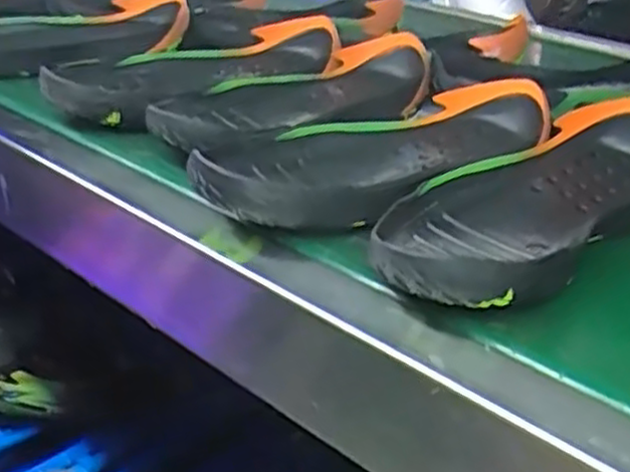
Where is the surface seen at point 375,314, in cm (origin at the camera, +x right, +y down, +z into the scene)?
(3.1, 4.0, 39.3)

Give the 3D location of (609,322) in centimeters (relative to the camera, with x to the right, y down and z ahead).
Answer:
(15.1, 4.5, 39.6)

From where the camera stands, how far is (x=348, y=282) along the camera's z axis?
422 mm

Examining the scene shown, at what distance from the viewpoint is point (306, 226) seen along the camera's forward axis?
1.483 feet

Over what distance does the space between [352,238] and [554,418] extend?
0.175 m

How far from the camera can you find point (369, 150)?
53.9cm

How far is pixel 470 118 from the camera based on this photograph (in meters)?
0.572

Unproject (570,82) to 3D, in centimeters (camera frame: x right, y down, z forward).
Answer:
(23.3, -14.0, 70.3)

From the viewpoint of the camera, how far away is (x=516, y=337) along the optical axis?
38.2 cm

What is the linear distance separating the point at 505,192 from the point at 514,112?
10.5cm

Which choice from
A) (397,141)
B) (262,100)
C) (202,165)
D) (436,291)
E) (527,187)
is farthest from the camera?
(262,100)

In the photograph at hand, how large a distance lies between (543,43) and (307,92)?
373 mm

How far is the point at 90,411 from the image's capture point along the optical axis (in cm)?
94.5

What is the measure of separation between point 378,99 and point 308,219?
224mm

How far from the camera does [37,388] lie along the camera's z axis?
89.5 centimetres

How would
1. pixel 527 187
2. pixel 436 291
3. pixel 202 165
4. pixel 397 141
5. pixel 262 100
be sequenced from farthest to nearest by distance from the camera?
1. pixel 262 100
2. pixel 397 141
3. pixel 527 187
4. pixel 202 165
5. pixel 436 291

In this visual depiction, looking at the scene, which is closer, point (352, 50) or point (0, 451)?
point (352, 50)

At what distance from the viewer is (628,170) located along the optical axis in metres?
0.524

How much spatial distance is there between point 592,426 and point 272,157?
275 mm

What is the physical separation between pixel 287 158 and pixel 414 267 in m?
0.190

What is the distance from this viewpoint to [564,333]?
0.386 metres

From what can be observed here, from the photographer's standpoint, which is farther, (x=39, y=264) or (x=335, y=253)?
(x=39, y=264)

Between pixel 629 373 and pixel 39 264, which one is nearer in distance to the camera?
pixel 629 373
